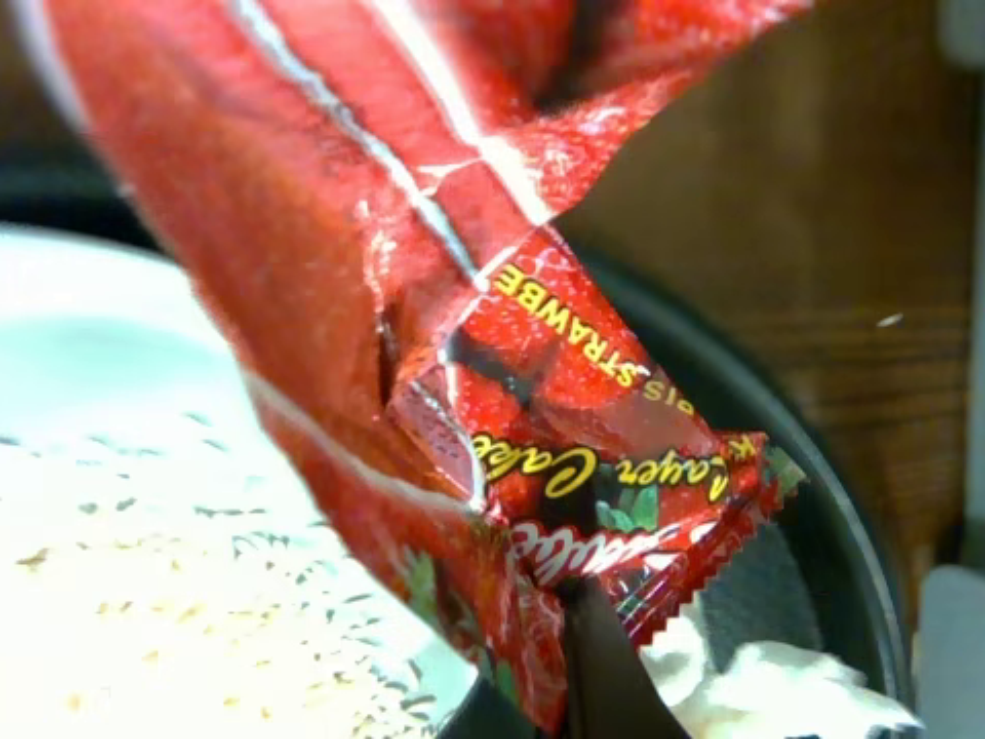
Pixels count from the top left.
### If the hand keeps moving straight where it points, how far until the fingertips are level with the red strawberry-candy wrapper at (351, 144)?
About 4.0 cm

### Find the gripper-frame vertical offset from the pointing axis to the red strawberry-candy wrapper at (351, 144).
Up by 5.8 cm

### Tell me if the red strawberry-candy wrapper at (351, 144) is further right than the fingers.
No

